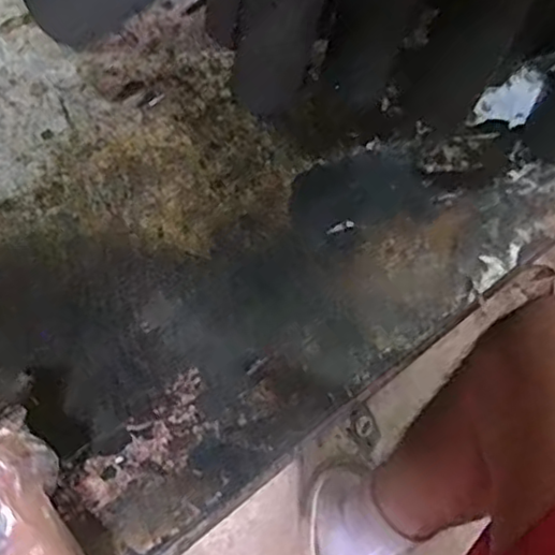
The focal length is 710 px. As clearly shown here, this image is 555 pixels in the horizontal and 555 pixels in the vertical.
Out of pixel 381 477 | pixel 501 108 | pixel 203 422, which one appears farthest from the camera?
pixel 381 477

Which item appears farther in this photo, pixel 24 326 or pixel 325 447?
pixel 325 447

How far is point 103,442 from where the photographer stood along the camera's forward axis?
40.3cm

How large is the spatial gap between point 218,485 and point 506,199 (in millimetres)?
315

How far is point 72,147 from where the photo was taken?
1.705 ft

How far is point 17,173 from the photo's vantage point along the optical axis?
497 millimetres

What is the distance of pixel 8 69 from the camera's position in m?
0.552

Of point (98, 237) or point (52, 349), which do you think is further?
point (98, 237)

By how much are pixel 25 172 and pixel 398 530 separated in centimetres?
53.0

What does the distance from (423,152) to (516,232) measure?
9.3cm

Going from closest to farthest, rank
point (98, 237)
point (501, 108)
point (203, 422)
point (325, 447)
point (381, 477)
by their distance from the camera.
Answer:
1. point (203, 422)
2. point (98, 237)
3. point (501, 108)
4. point (381, 477)
5. point (325, 447)

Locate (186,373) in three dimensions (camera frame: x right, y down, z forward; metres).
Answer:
(-0.058, 0.060, 0.437)

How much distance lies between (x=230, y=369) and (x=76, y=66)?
29.3 cm

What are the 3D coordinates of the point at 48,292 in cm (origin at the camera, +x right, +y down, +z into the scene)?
(-15.1, 1.0, 45.1)

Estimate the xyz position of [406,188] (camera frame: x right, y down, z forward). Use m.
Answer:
(0.094, -0.066, 0.553)

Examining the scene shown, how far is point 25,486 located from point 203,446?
0.463 feet

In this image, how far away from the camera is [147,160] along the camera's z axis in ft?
1.720

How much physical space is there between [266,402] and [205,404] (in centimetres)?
3.8

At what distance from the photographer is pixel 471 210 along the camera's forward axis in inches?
21.63

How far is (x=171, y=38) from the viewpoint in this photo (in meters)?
0.595

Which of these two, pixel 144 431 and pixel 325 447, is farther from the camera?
pixel 325 447

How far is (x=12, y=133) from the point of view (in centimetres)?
51.7

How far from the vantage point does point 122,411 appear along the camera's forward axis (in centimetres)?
41.6
